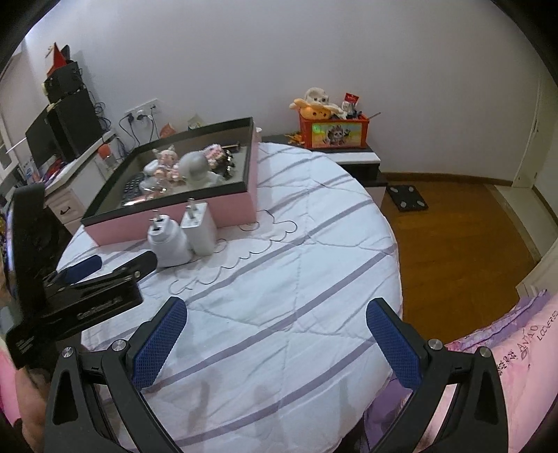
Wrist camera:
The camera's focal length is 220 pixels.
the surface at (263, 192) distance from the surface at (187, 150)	236 mm.
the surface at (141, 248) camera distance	258 mm.
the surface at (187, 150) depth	402 mm.
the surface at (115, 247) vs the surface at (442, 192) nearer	The surface at (115, 247).
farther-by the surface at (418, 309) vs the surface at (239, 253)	569 mm.
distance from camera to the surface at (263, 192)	295 mm.
